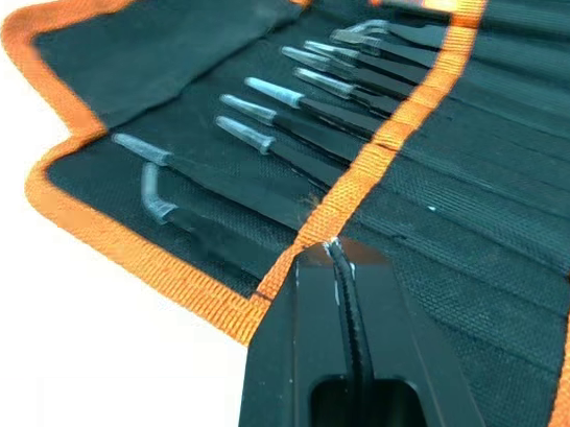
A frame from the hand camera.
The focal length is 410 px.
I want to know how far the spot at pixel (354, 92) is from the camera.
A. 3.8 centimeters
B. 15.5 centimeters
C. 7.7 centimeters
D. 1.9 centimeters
B
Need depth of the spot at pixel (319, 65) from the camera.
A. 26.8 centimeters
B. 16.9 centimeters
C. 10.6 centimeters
B
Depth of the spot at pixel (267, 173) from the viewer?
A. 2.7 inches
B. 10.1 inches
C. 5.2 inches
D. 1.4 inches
C
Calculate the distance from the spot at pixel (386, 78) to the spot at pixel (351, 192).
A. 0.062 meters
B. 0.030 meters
A
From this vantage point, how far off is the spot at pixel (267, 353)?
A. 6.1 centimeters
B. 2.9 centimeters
A
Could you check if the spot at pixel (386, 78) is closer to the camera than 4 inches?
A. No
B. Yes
A
